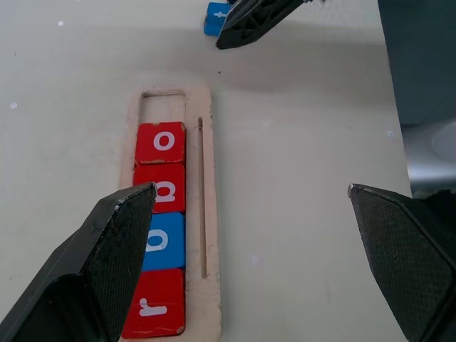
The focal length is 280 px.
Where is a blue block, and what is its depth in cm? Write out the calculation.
Position in the image: (165, 247)
Edges: (163, 214), (163, 268)
Size in pixels = 268 - 214 = 54 px
Physical size: about 3.0 cm
Depth = focal length * physical size / size in pixels = 280 * 3.0 / 54 = 15.6 cm
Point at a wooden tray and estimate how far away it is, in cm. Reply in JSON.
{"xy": [186, 105], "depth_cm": 20.5}
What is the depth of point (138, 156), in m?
0.178
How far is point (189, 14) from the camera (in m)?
0.251
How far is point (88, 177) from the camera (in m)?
0.182
